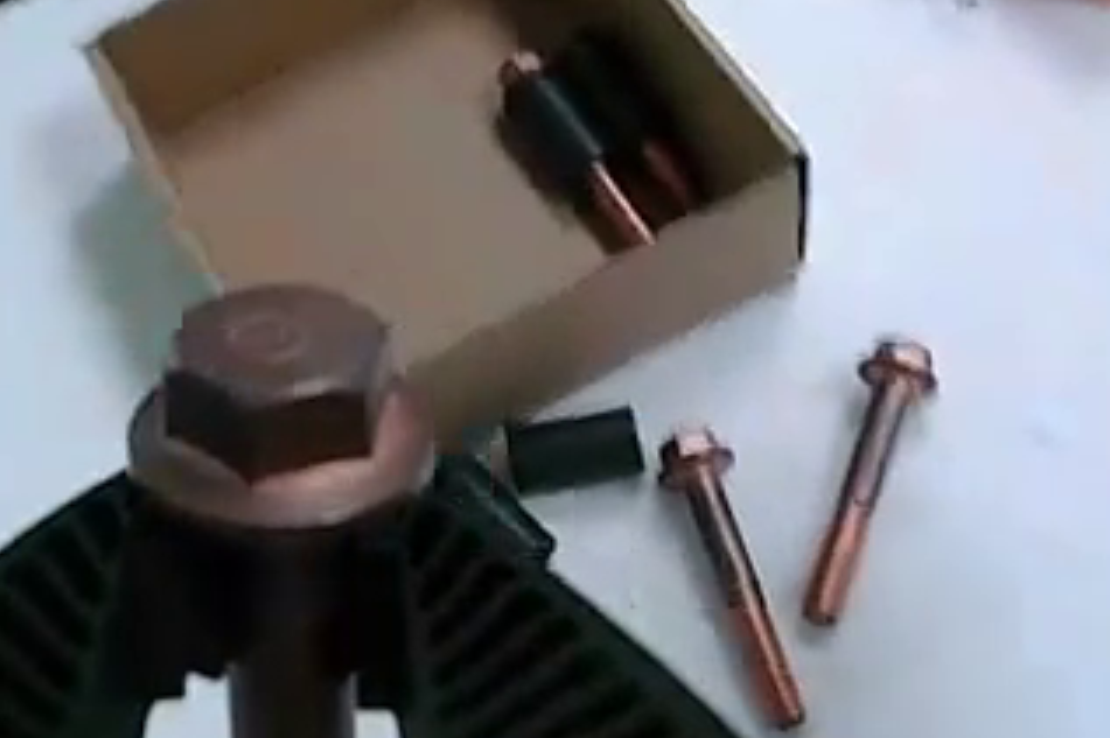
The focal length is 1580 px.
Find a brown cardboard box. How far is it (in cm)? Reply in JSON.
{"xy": [306, 96], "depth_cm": 50.1}
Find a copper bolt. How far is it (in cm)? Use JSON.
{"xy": [695, 463], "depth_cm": 39.6}
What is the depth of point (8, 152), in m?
0.517
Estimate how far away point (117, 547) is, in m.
0.123
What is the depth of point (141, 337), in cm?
46.8
